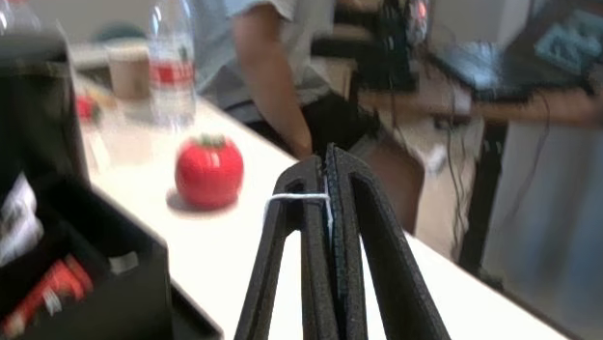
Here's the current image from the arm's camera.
[request] Check if pixel (253, 75) is closer to camera than pixel (590, 302). Answer yes or no.
[reply] Yes
[request] Measure how far pixel (253, 75) and pixel (122, 6) are from each other. (in centimeters)
[reply] 129.0
[request] Find the distance between pixel (198, 298) and the camera. (in centimeters)
[reply] 52.0
[request] Can you tell how much farther the camera is from pixel (122, 6) than from pixel (21, 146)? (in centimeters)
[reply] 175.7
[request] Please tell me the depth of pixel (517, 290) as seen from the camera. (in centimeters)
[reply] 186.4
[request] What's the z-distance of pixel (142, 323) from the camera? (in centimeters)
[reply] 42.8
[request] Give an estimate of the distance between pixel (198, 298) and pixel (590, 302). (in centimeters)
[reply] 143.6
